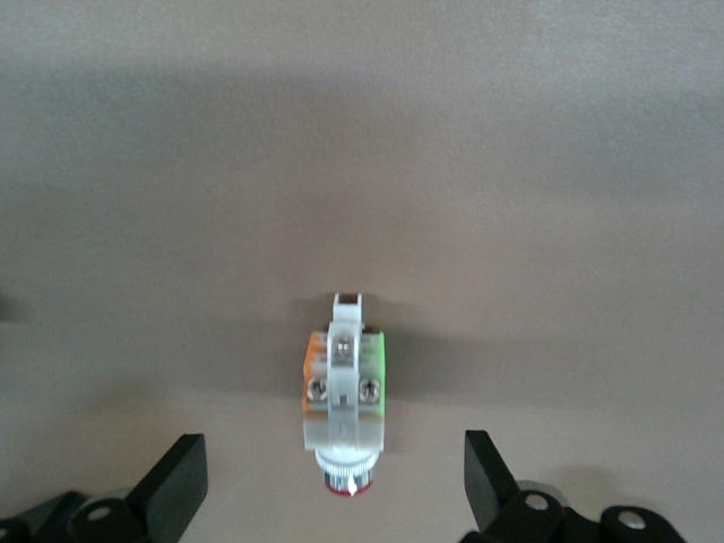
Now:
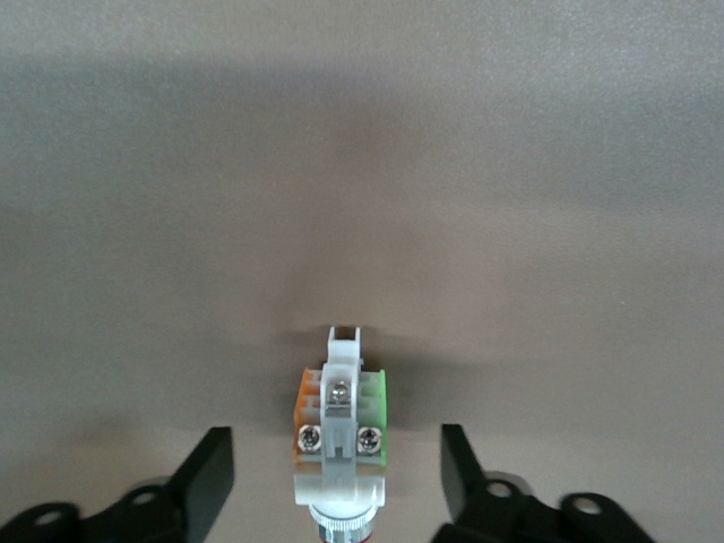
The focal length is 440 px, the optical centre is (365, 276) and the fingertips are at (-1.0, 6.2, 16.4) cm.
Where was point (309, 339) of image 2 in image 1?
[315, 306]
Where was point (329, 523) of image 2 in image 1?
[334, 469]
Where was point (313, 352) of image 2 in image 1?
[320, 317]
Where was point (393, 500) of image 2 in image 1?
[392, 457]
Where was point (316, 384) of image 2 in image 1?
[322, 343]
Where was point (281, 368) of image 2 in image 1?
[290, 332]
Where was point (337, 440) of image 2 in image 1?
[342, 390]
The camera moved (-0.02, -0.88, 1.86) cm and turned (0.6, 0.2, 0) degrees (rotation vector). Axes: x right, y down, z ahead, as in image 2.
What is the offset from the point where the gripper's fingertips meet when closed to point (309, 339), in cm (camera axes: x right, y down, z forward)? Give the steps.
Same point in image 1: (315, 306)
Lens distortion: small
Without the rotation = (315, 306) rotated by (-0.6, -0.2, 0) degrees = (313, 311)
Parallax in y = 311 - 339 = -28 px
Pixels from centre = 311 - 276 = 35 px
Depth = (focal length * move down - pixels from centre * move ahead) / parallax = (440 * (-0.88) - 35 * 1.86) / (-28) = (-387.2 - 65.1) / (-28) = -452.3 / (-28) = 16.2 cm
Right of the camera = (x - centre x) * depth / focal length = (309 - 365) * 16.2 / 440 = -2.1 cm
Down from the camera = (y - centre y) * depth / focal length = (339 - 276) * 16.2 / 440 = 2.3 cm
From the fingertips = (right, down, depth) - fingertips = (-2.1, 2.3, 16.2) - (-1.0, 6.2, 16.4) = (-1.1, -3.9, -0.2) cm
Between the fingers? no
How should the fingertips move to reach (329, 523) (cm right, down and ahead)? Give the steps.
Same point in image 1: (334, 469)
Lens distortion: small
Without the rotation = (334, 469) rotated by (-0.6, -0.2, 0) degrees = (332, 475)
Parallax in y = 475 - 523 = -48 px
Pixels from centre = 475 - 276 = 199 px
Depth = (focal length * move down - pixels from centre * move ahead) / parallax = (440 * (-0.88) - 199 * 1.86) / (-48) = (-387.2 - 370.14) / (-48) = -757.34 / (-48) = 15.8 cm
Right of the camera = (x - centre x) * depth / focal length = (329 - 365) * 15.8 / 440 = -1.3 cm
Down from the camera = (y - centre y) * depth / focal length = (523 - 276) * 15.8 / 440 = 8.9 cm
From the fingertips = (right, down, depth) - fingertips = (-1.3, 8.9, 15.8) - (-1.0, 6.2, 16.4) = (-0.3, 2.7, -0.6) cm
Between the fingers? no
